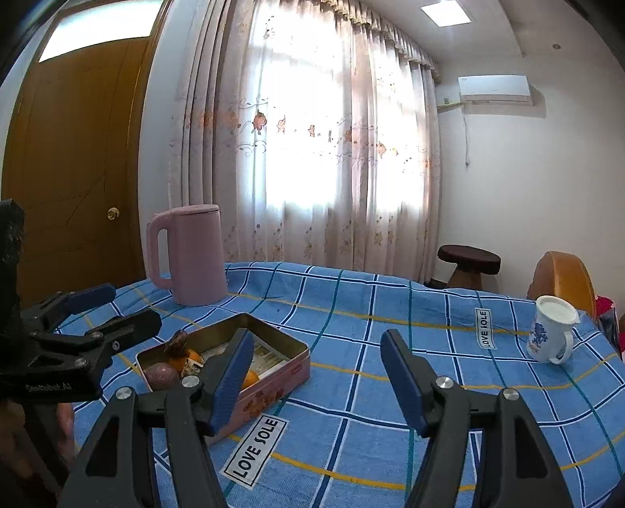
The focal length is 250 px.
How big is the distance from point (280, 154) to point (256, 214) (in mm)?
352

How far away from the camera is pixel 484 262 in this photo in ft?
5.392

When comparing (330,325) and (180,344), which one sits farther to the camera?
(330,325)

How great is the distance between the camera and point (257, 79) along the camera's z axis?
103.2cm

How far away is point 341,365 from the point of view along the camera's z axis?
1.066ft

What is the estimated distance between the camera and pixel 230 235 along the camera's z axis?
1.149 m

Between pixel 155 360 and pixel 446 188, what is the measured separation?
2750mm

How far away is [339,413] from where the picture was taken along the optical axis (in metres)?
0.235

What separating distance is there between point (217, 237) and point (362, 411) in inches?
17.62

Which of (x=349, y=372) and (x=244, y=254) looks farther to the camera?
(x=244, y=254)

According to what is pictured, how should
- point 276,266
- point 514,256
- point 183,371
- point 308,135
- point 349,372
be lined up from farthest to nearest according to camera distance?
point 514,256 → point 308,135 → point 276,266 → point 349,372 → point 183,371

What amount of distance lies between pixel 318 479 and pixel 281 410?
0.331 ft

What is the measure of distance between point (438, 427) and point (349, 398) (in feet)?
0.790

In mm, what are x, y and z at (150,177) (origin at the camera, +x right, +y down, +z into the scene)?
(-736, -361, 899)

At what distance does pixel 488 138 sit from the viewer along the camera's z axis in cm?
180.1

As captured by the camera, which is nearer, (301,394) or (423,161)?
(301,394)

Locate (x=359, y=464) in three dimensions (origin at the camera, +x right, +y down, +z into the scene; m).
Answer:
(0.044, 0.199, 0.165)

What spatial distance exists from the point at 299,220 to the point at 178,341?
1.187 m

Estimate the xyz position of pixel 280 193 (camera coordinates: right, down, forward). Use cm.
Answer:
(-17.5, -32.8, 128.5)

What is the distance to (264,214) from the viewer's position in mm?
1220

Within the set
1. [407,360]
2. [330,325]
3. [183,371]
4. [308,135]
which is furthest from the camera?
[308,135]

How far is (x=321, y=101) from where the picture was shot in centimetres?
129.1

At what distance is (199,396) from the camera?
0.068m
